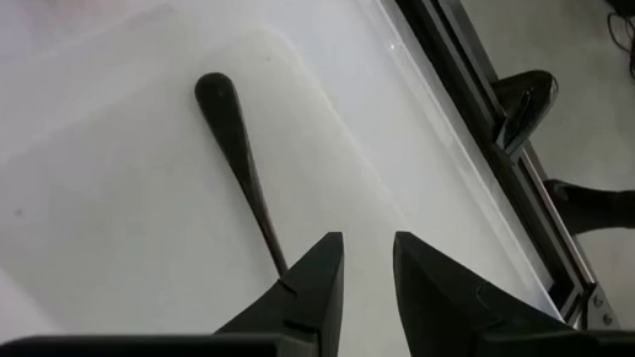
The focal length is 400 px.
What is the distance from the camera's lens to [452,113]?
27.2 centimetres

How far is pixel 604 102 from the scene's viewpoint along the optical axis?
1841 mm

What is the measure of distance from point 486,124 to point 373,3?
0.367ft

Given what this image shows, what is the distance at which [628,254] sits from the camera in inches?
73.31

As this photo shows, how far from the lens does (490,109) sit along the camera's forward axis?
0.904ft

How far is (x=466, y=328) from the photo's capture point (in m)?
0.06

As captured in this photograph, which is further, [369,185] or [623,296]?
[623,296]

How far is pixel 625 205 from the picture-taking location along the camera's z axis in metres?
1.34

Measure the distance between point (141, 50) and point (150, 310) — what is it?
11.9 cm

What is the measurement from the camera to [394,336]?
0.23 metres

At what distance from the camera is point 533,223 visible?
0.29 meters

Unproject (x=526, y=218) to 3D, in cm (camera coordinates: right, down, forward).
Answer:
(15.9, 3.1, 29.2)

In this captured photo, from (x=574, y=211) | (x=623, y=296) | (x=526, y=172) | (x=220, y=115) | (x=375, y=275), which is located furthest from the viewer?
(x=623, y=296)

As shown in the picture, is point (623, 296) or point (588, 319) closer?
point (588, 319)

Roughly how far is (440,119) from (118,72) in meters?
0.19

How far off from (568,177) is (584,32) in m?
0.72

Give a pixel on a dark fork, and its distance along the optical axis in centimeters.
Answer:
(241, 165), 20.5 centimeters

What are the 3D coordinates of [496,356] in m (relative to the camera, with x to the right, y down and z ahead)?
(0.026, 0.025, 0.055)
